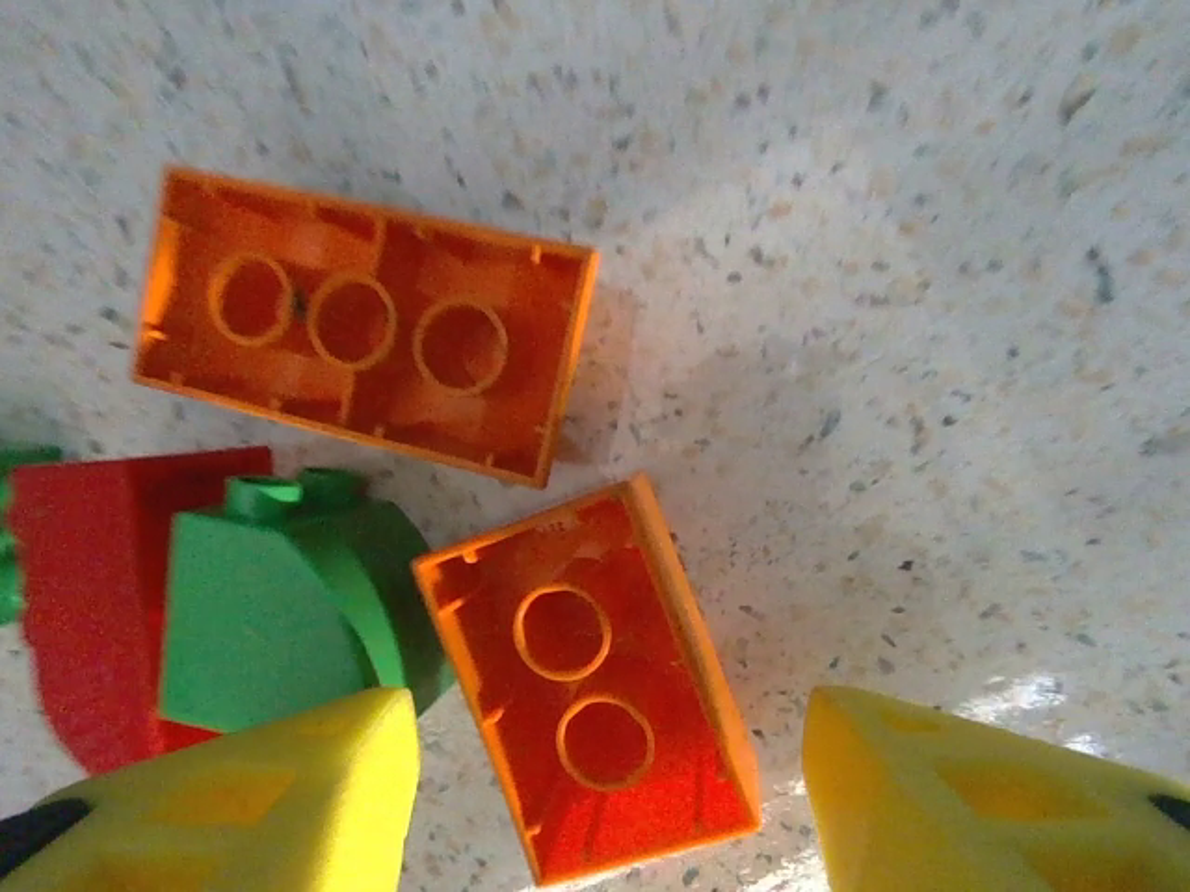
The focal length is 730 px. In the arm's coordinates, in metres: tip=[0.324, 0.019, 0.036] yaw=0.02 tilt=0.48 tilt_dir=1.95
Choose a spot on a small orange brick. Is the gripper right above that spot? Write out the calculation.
Small orange brick: pixel (586, 703)
Where the gripper would land: (615, 708)
Error right in the picture ≈ -0.003 m
Error up in the picture ≈ 0.001 m
Picture right, in the arm's axes = (cos(yaw), sin(yaw)) = (cos(0.02), sin(0.02)) = (1.000, 0.020)
Picture up, in the arm's axes = (-sin(yaw), cos(yaw)) = (-0.020, 1.000)
Move = error right × picture right + error up × picture up = -0.003 × (1.000, 0.020) + 0.001 × (-0.020, 1.000) = (-0.003, 0.001) m
Target = tip + move = (0.324, 0.019) + (-0.003, 0.001) = (0.321, 0.020) m
Distance to move = √((-0.003)² + 0.001²) = 0.003 m
Lined up (within 0.02 m)? 0.003 < 0.02, so yes
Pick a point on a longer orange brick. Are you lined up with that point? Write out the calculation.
Longer orange brick: pixel (363, 326)
Where the gripper would land: (615, 708)
Error right in the picture ≈ -0.035 m
Error up in the picture ≈ 0.053 m
Picture right, in the arm's axes = (cos(yaw), sin(yaw)) = (cos(0.02), sin(0.02)) = (1.000, 0.020)
Picture up, in the arm's axes = (-sin(yaw), cos(yaw)) = (-0.020, 1.000)
Move = error right × picture right + error up × picture up = -0.035 × (1.000, 0.020) + 0.053 × (-0.020, 1.000) = (-0.036, 0.052) m
Target = tip + move = (0.324, 0.019) + (-0.036, 0.052) = (0.288, 0.071) m
Distance to move = √((-0.036)² + 0.052²) = 0.063 m
Lined up (within 0.02 m)? 0.063 ≥ 0.02, so no
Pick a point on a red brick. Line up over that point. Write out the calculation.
Red brick: pixel (93, 614)
Where the gripper would land: (615, 708)
Error right in the picture ≈ -0.070 m
Error up in the picture ≈ 0.013 m
Picture right, in the arm's axes = (cos(yaw), sin(yaw)) = (cos(0.02), sin(0.02)) = (1.000, 0.020)
Picture up, in the arm's axes = (-sin(yaw), cos(yaw)) = (-0.020, 1.000)
Move = error right × picture right + error up × picture up = -0.070 × (1.000, 0.020) + 0.013 × (-0.020, 1.000) = (-0.070, 0.012) m
Target = tip + move = (0.324, 0.019) + (-0.070, 0.012) = (0.254, 0.031) m
Distance to move = √((-0.070)² + 0.012²) = 0.071 m
Lined up to begin with (within 0.02 m)? 0.071 ≥ 0.02, so no
